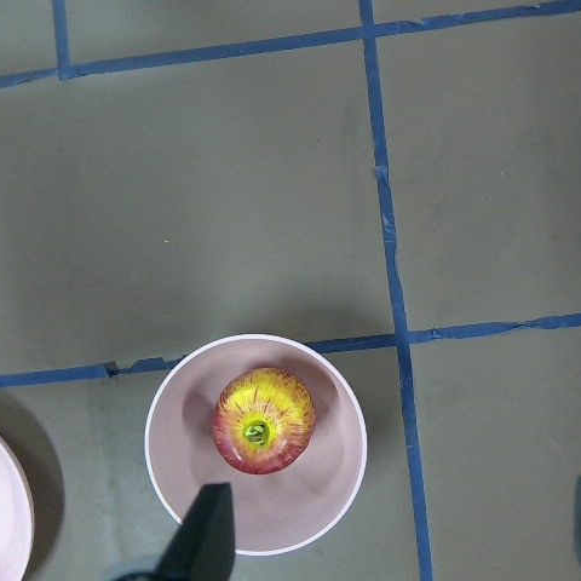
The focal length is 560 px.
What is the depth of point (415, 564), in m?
0.442
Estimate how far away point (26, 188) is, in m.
0.446
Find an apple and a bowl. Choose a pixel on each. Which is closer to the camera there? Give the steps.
Apple: at (265, 412), depth ≈ 37.5 cm
Bowl: at (287, 507), depth ≈ 41.7 cm
Compare the depths: 37.5 < 41.7
Answer: apple
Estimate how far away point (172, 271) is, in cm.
44.3
